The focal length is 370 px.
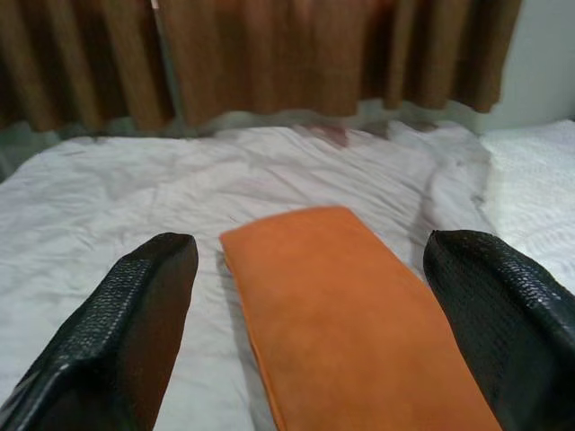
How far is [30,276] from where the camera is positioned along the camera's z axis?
1.891 ft

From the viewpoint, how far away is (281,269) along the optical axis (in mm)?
466

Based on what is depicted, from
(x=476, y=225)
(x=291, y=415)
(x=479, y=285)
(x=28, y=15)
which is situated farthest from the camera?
(x=28, y=15)

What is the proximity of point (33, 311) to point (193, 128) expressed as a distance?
632 mm

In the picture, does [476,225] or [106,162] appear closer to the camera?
[476,225]

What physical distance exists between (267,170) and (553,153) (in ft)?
2.662

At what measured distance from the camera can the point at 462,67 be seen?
3.358 ft

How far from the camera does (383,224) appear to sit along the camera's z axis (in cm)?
71.5

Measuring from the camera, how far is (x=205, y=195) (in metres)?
0.792

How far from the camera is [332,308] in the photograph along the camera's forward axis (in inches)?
15.18

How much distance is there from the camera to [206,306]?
526 millimetres

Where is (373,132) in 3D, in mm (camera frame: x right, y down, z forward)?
(254, -252, 1112)

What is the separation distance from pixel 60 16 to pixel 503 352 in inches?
41.55

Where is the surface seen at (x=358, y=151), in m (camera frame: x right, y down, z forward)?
(0.190, -0.176, 1.007)

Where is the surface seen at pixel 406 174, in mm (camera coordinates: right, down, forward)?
(281, -97, 878)

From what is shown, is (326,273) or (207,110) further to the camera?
(207,110)

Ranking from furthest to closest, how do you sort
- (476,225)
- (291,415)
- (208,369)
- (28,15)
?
(28,15) > (476,225) > (208,369) > (291,415)

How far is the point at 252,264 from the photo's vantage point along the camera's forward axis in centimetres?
50.0

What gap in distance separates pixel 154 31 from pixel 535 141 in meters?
1.129

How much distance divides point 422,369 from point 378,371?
37 millimetres

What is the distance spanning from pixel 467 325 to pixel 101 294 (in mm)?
77

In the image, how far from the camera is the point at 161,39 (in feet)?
2.986
